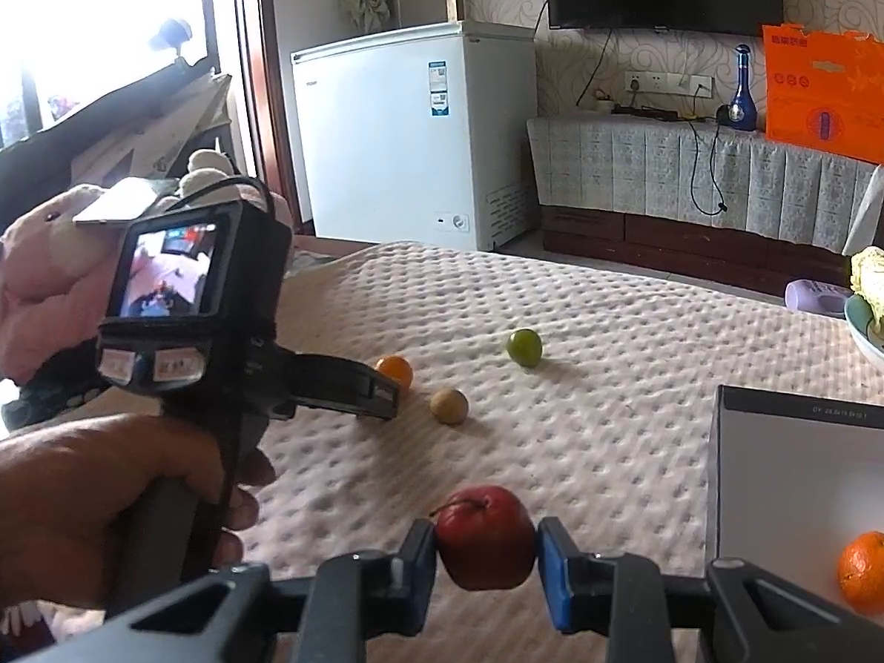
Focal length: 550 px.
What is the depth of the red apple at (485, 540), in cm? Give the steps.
True size ~ 2.6 cm
Edges: (481, 485), (490, 589)
Size in the image = sqrt((490 - 481)**2 + (589 - 485)**2) = 104 px
Distance from the camera = focal length * true size / size in the image = 550 * 2.6 / 104 = 13.8 cm
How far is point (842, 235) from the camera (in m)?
1.372
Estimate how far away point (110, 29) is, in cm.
138.5
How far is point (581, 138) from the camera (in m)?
1.701
